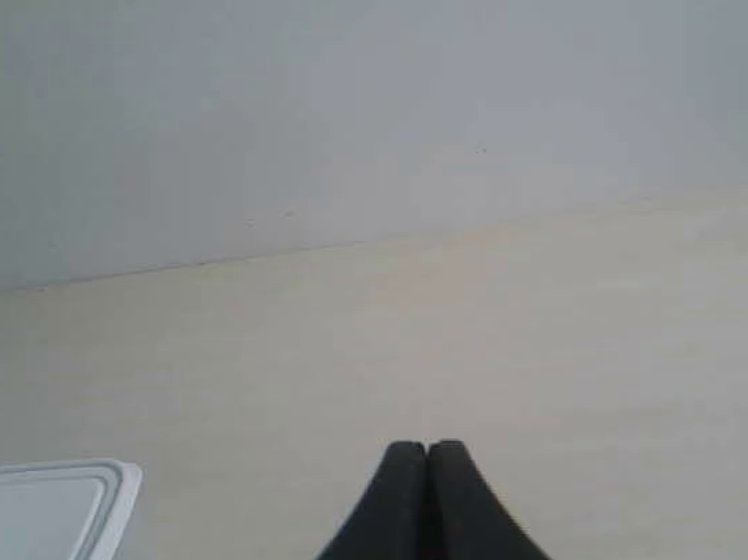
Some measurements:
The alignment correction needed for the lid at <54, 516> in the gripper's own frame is 172 mm to the left and 134 mm down.
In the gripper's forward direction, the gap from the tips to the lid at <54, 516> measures 168 mm.
